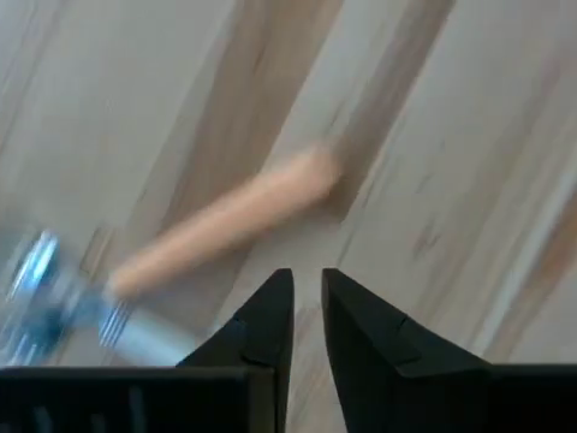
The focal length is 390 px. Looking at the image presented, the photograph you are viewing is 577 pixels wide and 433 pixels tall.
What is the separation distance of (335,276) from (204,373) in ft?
0.23

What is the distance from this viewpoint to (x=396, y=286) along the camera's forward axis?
0.18 metres

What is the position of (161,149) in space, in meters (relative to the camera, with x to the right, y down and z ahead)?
(-0.058, -0.030, 0.175)

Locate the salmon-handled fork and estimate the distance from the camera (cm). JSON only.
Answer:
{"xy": [218, 229], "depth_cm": 16.8}

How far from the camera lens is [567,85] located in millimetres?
183

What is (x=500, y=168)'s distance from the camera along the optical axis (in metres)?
0.18

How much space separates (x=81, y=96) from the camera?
0.17m

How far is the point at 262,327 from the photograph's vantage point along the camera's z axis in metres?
0.07

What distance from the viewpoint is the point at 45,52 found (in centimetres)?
17.1

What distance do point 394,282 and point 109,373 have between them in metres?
0.16

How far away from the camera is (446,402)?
46 millimetres

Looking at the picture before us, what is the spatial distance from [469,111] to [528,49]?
0.04 m

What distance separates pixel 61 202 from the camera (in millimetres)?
173

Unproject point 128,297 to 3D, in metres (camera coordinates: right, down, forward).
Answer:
(-0.071, 0.036, 0.170)

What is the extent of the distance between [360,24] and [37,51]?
0.479 feet
